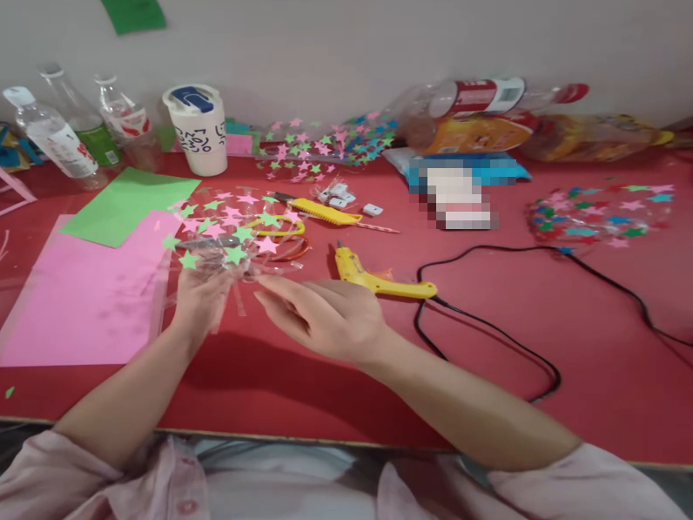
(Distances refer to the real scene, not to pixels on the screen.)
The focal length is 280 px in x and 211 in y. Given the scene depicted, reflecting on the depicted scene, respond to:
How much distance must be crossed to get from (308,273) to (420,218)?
0.730 feet

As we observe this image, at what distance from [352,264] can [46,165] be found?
2.134 ft

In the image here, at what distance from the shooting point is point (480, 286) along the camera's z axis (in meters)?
0.482

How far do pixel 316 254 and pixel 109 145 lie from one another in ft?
1.430

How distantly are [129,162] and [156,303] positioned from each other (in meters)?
0.365

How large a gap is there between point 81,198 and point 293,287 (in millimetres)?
489

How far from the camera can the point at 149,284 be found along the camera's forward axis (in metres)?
0.330

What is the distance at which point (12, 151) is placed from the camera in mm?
306

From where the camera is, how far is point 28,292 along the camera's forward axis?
0.872ft

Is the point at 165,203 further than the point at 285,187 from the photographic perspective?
No

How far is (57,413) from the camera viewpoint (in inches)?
9.51

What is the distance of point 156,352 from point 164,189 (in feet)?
1.209

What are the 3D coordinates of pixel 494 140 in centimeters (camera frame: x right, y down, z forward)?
(22.4, -26.2, 56.9)

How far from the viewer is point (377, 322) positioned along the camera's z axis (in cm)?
21.5

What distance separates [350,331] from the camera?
0.199 meters

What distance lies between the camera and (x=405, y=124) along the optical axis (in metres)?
0.557

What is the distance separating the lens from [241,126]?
1.520ft

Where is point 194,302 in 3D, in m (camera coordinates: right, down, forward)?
(-0.147, 0.062, 0.256)

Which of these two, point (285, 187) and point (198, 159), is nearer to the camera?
point (198, 159)

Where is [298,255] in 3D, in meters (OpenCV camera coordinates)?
(-0.069, -0.008, 0.431)
